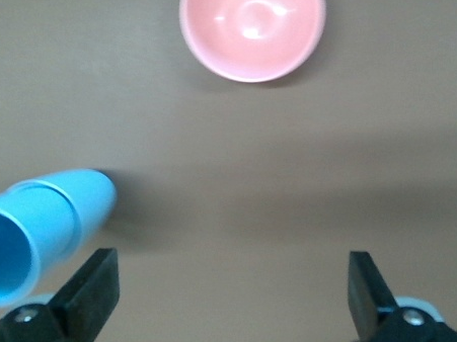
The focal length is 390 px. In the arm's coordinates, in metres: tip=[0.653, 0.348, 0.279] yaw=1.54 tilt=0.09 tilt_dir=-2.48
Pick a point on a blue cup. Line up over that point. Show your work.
Blue cup: pixel (11, 262)
Going straight down, the gripper lands at: (266, 159)
Gap right in the image ≈ -0.207 m
Gap up in the image ≈ -0.065 m
Image right, in the arm's axes = (cos(yaw), sin(yaw)) = (cos(1.54), sin(1.54)) = (0.031, 1.000)
Image up, in the arm's axes = (-sin(yaw), cos(yaw)) = (-1.000, 0.031)
Move = gap right × image right + gap up × image up = -0.207 × (0.031, 1.000) + (-0.065) × (-1.000, 0.031) = (0.059, -0.209) m
Goal = tip + move = (0.653, 0.348) + (0.059, -0.209) = (0.712, 0.139) m
Length of the move = √(0.059² + (-0.209)²) = 0.217 m
Lined up to begin with (within 0.02 m)? 0.217 ≥ 0.02, so no
